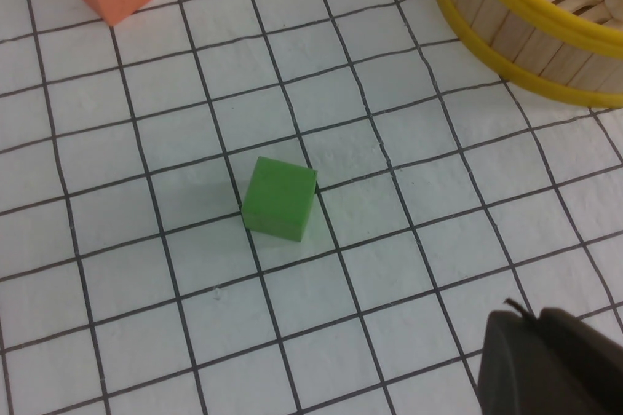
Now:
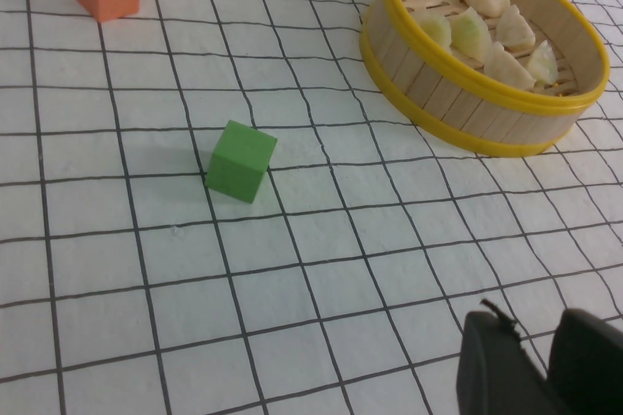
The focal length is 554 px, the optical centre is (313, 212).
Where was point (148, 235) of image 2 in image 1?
[191, 303]
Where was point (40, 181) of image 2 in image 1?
[75, 257]
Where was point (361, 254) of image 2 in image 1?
[432, 288]
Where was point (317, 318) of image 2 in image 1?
[379, 382]
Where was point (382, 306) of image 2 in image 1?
[458, 354]
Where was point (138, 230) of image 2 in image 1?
[180, 299]
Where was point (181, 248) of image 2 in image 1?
[226, 315]
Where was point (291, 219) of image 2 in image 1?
[346, 254]
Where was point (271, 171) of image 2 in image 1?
[321, 192]
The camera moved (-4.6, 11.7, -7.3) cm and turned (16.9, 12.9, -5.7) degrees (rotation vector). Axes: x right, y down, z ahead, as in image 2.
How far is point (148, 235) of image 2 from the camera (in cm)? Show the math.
Same point in image 1: (191, 303)
Lens distortion: small
Corrected for the turn = (191, 303) rotated by (-16.9, -12.9, 5.7) degrees = (10, 479)
Disparity in y = 479 − 235 = 244 px
Pixels from centre = 479 − 212 = 267 px
Depth = (focal length × move down − pixels from centre × move ahead) / disparity = (554 × 11.7 − 267 × (-7.3)) / 244 = (6481.8 − (-1949.1)) / 244 = 8430.9 / 244 = 34.6 cm
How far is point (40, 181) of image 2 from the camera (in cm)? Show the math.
Same point in image 1: (75, 257)
Lens distortion: small
Corrected for the turn = (75, 257) rotated by (-16.9, -12.9, 5.7) degrees = (-130, 414)
Disparity in y = 414 − 181 = 233 px
Pixels from centre = 414 − 212 = 202 px
Depth = (focal length × move down − pixels from centre × move ahead) / disparity = (554 × 11.7 − 202 × (-7.3)) / 233 = (6481.8 − (-1474.6)) / 233 = 7956.4 / 233 = 34.1 cm
